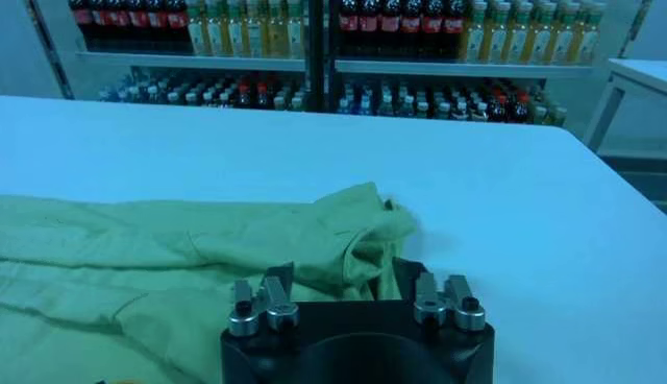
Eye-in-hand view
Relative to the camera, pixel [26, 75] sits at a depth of 1.927 m.
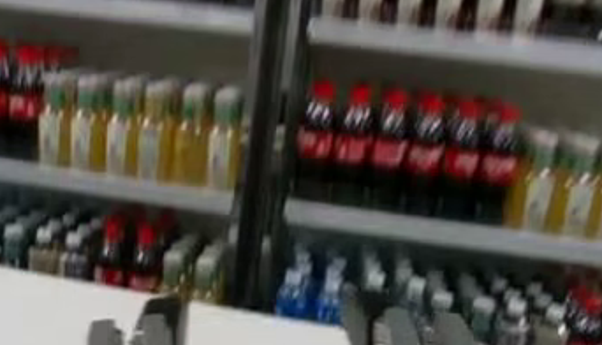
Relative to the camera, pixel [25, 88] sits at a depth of 1.174 m.
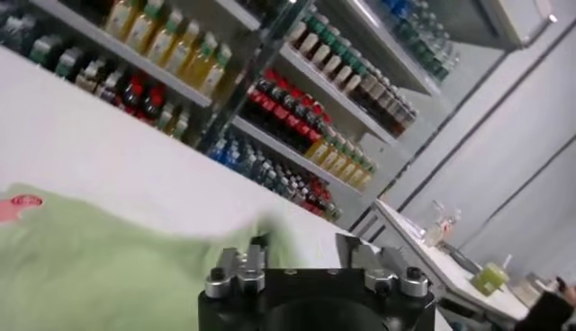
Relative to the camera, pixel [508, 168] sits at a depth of 2.790 m.
